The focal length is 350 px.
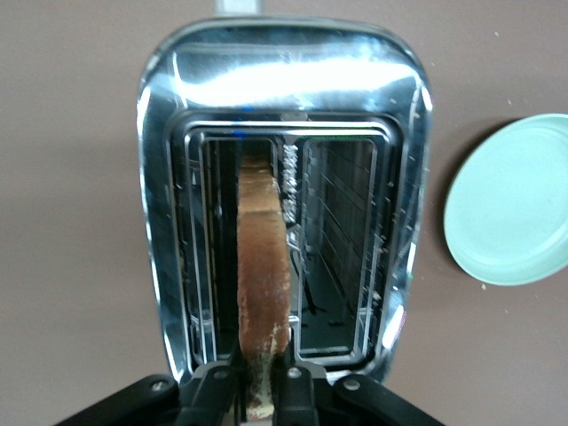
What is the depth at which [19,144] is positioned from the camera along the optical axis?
325 mm

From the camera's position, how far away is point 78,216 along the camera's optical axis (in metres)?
0.354

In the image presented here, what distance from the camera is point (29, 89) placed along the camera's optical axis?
31.1cm

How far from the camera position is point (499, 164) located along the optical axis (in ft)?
1.239

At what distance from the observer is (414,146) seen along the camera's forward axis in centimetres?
17.9

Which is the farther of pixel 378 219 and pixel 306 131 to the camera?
pixel 378 219

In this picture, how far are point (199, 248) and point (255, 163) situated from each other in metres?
0.055

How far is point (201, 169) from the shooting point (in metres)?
0.172

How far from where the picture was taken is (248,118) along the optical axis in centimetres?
16.4

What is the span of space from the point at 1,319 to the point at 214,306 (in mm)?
340

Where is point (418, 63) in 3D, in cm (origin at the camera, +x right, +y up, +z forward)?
(6.6, 7.6, 17.0)

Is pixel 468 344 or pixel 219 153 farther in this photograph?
pixel 468 344

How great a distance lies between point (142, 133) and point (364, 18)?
258mm

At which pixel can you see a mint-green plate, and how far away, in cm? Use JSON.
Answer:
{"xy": [515, 213], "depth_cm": 40.2}

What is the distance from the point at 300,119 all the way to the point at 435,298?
0.362 meters

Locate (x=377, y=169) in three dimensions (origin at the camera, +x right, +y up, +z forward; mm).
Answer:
(48, 25, 182)

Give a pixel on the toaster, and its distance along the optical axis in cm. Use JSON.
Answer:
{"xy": [169, 177], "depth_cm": 17.0}

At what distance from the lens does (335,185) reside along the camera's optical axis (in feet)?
0.819

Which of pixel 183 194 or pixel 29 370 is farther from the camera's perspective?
pixel 29 370
